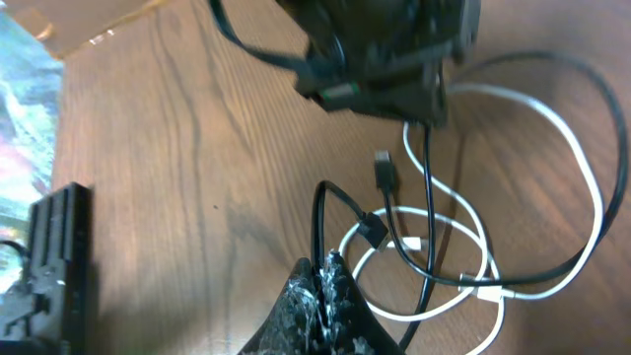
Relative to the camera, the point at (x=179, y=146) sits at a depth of 37.9 centimeters.
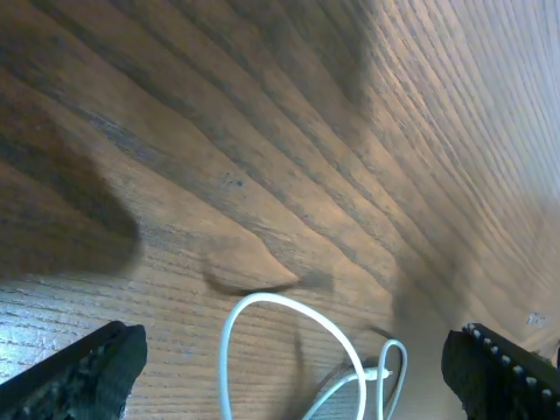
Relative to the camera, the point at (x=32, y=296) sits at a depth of 9.9 centimeters.
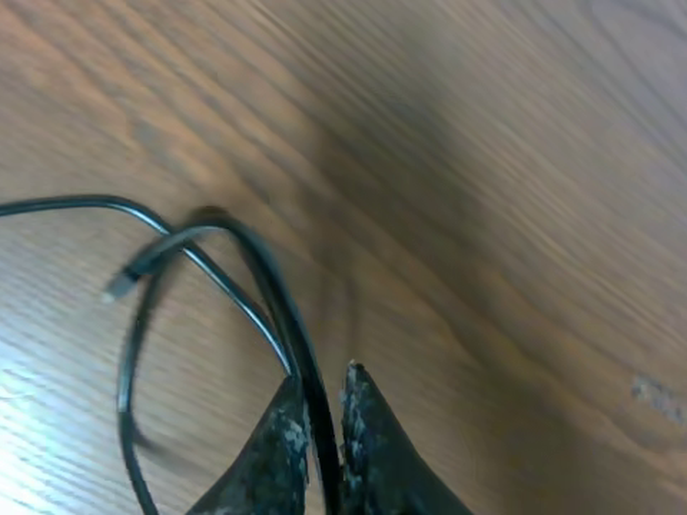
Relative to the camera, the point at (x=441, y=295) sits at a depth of 24.0 centimeters.
